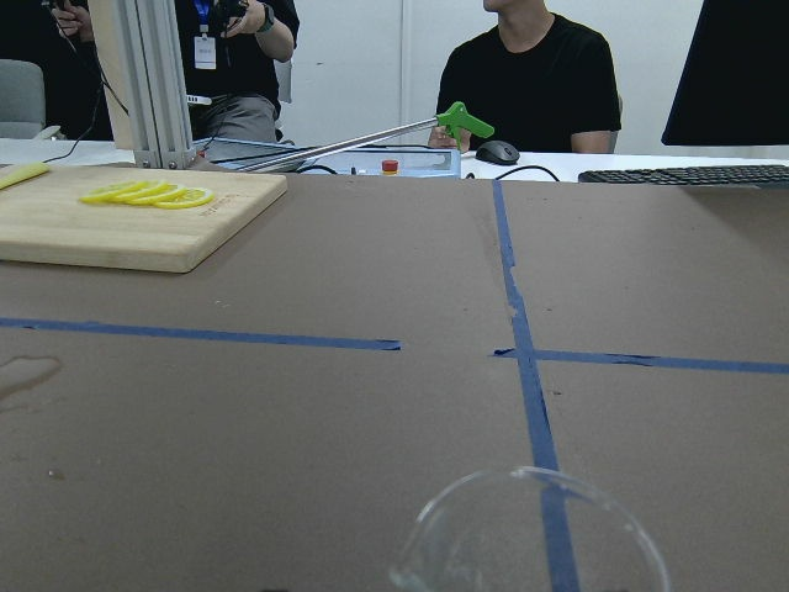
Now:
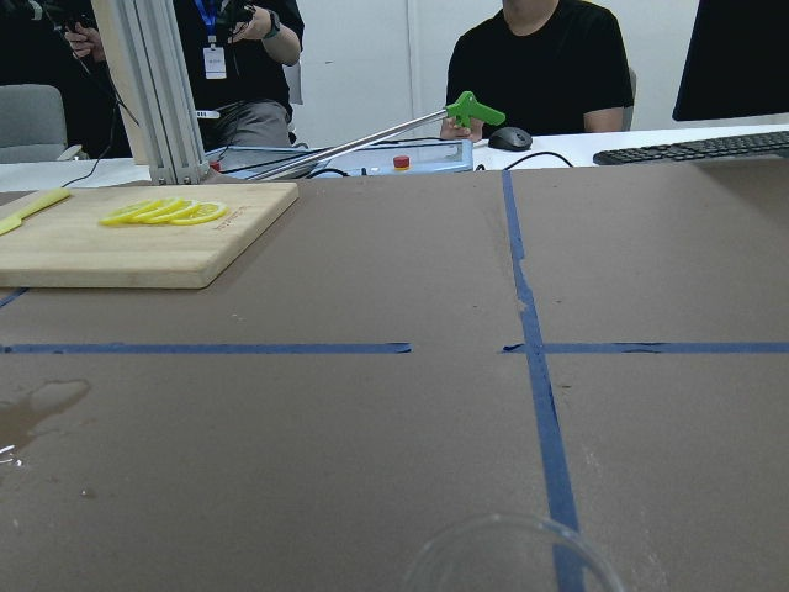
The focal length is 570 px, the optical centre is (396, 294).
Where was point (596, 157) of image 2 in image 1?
[580, 176]
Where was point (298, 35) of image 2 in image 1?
[293, 31]
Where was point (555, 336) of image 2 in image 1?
[546, 343]
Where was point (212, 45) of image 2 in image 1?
[204, 34]
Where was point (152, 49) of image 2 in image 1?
[147, 28]
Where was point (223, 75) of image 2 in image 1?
[213, 66]
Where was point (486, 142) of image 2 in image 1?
[473, 154]
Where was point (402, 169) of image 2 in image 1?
[390, 173]
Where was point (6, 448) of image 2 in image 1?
out of view
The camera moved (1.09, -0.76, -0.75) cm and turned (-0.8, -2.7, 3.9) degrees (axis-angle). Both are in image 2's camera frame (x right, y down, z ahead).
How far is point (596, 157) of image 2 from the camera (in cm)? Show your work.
Match in image 1: (580, 176)
Lens distortion: small
With the camera's turn undone = (580, 176) rotated by (0.8, 2.7, -3.9) degrees = (602, 152)
Shift in x = 602 − 596 = 6 px, too small to triangulate
Depth ≈ 107.5 cm
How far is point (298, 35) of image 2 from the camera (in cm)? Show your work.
Match in image 1: (293, 31)
Lens distortion: small
With the camera's turn undone = (293, 31) rotated by (0.8, 2.7, -3.9) degrees = (302, 30)
Shift in y = 30 − 35 = -5 px, too small to triangulate
Depth ≈ 173.5 cm
